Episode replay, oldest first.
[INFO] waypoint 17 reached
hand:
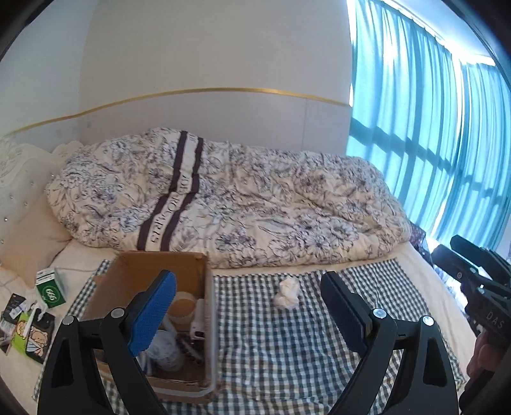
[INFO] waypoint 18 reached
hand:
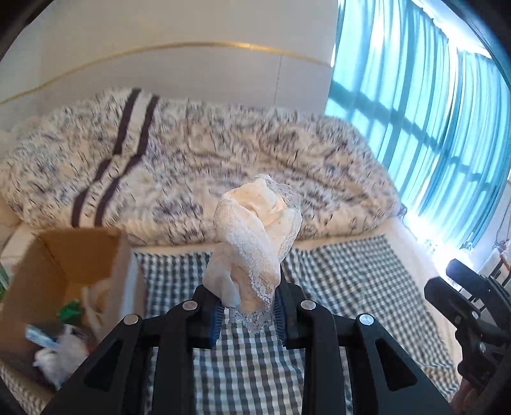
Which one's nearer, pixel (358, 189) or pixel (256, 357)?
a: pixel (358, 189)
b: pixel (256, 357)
b
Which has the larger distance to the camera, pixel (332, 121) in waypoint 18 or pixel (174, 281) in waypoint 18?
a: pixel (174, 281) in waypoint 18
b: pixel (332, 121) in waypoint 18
b
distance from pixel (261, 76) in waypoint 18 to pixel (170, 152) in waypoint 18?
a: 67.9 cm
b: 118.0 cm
a
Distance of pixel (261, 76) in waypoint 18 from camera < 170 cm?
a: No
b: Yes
b
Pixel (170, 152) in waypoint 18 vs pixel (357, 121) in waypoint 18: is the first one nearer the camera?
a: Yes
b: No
a
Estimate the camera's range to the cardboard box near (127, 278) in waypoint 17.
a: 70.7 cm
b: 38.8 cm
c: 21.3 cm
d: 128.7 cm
b
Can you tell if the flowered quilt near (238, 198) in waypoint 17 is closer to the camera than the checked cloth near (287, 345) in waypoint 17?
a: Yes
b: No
b
